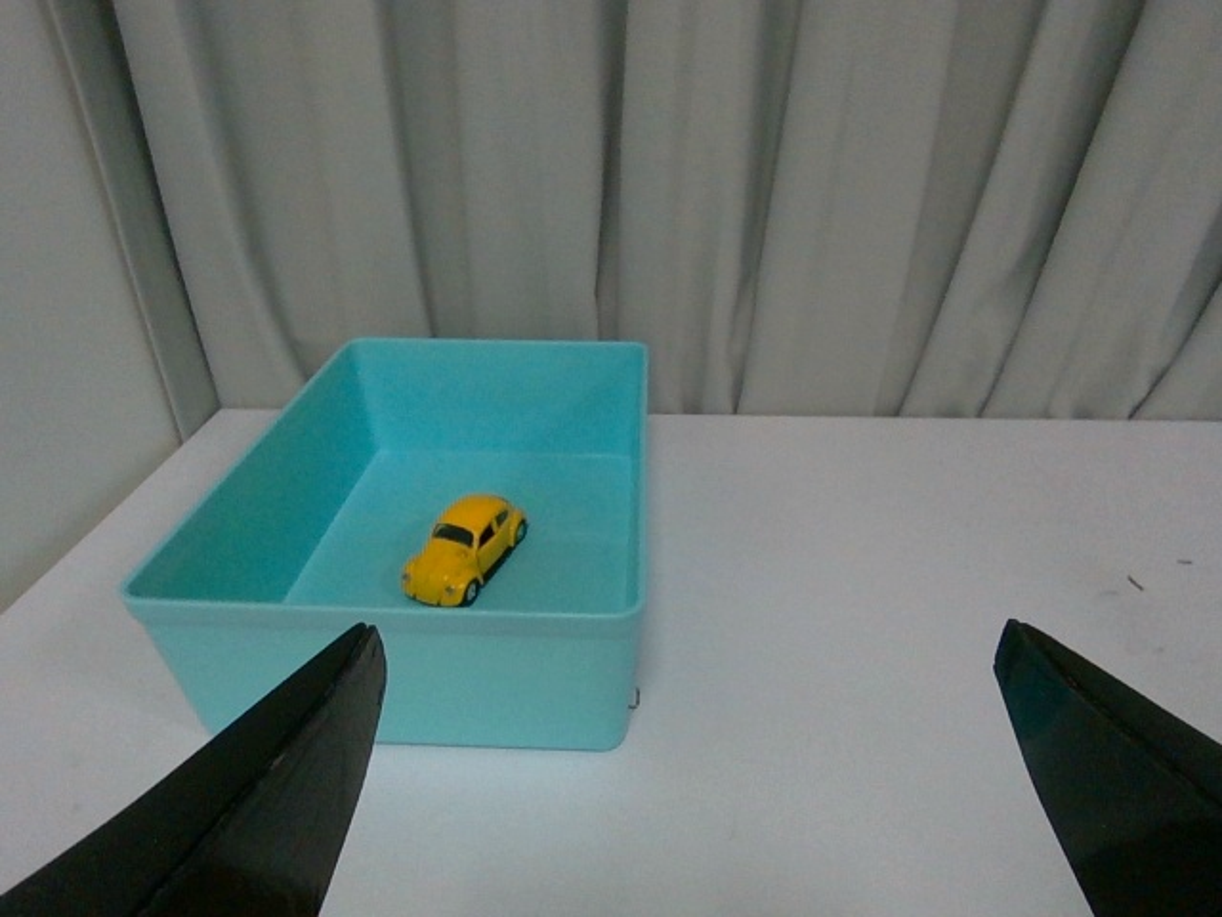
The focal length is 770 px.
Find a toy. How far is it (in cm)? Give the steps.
Pixel: (482, 526)
Edge pixels: (434, 529), (491, 574)
Size in pixels = √((491 - 434)² + (574 - 529)²) = 73 px
Physical size ≈ 4.6 cm
Distance from the camera = focal length × physical size / size in pixels = 770 × 4.6 / 73 = 48.5 cm
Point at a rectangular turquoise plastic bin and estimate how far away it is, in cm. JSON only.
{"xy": [294, 549], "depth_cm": 49.0}
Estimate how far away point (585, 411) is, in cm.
61.8
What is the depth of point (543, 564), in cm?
51.8
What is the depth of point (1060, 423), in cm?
73.9
